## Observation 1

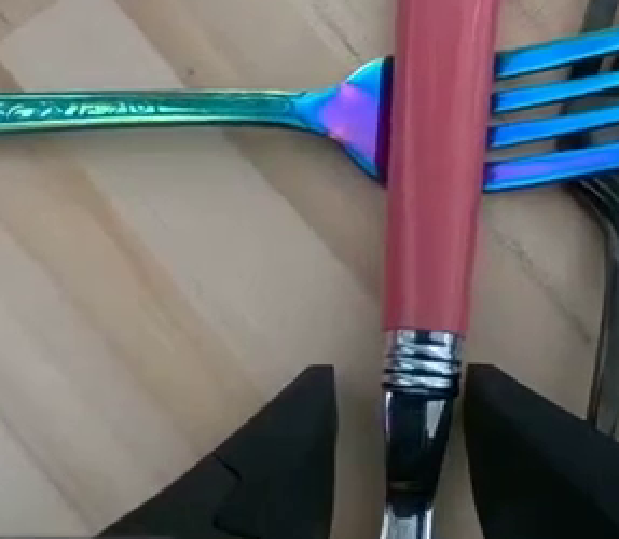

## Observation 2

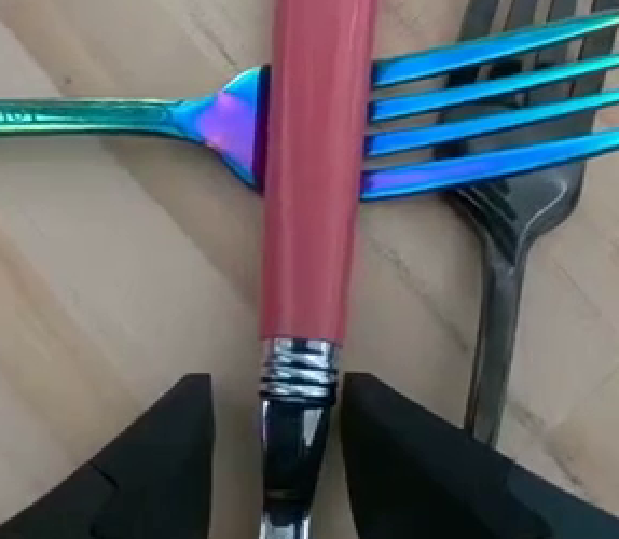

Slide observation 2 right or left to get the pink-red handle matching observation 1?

Right.

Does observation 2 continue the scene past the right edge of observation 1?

Yes.

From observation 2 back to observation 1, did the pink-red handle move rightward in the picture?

Yes.

